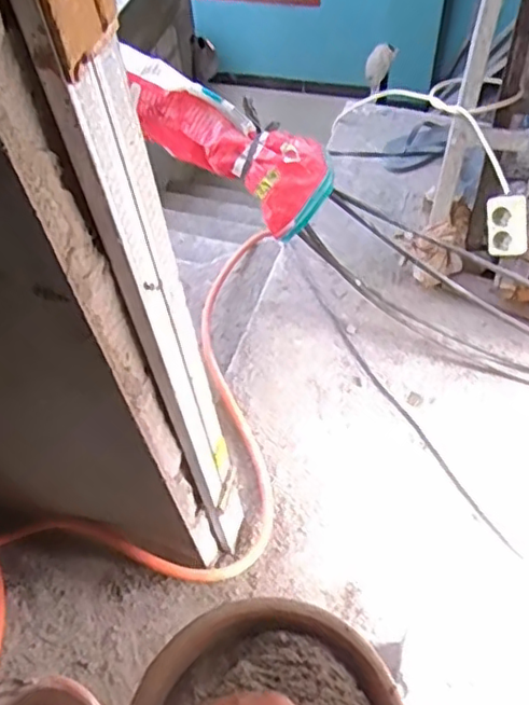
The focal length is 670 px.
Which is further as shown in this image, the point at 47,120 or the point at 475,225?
the point at 475,225

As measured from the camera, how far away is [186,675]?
2.035ft

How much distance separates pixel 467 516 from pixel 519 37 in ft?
3.154

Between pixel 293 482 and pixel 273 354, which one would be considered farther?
pixel 273 354

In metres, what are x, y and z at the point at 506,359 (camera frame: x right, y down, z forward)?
(0.507, 0.014, 1.418)

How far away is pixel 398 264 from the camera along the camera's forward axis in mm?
1591

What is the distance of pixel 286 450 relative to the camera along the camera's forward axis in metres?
1.343

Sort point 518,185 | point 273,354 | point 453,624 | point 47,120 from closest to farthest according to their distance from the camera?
point 47,120 → point 453,624 → point 273,354 → point 518,185

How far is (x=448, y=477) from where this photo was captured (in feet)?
4.356

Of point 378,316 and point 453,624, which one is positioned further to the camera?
point 378,316

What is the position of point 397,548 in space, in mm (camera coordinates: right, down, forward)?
(243, 358, 1252)

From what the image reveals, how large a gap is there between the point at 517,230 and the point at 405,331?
13.32 inches

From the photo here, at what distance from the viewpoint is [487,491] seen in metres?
1.316

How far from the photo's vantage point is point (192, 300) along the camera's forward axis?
73.01 inches

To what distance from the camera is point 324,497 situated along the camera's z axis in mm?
1303

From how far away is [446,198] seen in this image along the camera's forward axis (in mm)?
1437

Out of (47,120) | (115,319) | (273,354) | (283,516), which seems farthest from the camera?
(273,354)

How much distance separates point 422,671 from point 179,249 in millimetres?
1676

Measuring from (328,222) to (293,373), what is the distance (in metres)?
0.455

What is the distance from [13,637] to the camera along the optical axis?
119.6 cm

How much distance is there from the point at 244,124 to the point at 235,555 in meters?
0.793

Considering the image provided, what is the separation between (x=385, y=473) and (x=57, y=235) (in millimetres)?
986

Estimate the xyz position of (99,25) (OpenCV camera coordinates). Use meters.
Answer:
(-0.106, -0.210, 0.425)
